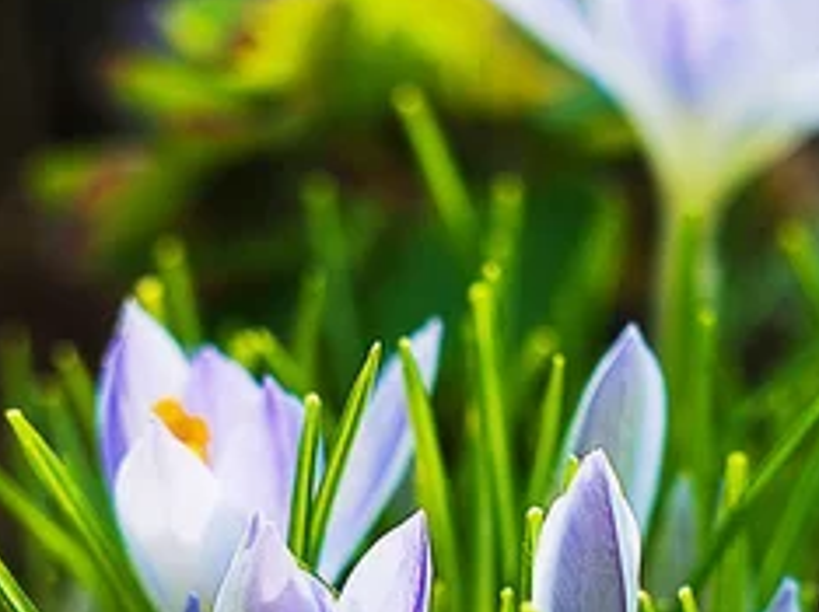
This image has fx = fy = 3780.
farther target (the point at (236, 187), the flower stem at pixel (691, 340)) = point at (236, 187)
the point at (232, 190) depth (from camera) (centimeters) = 58.3
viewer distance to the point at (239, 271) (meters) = 0.579
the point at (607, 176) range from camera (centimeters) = 60.5
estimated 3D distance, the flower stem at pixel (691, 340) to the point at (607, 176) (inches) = 7.0
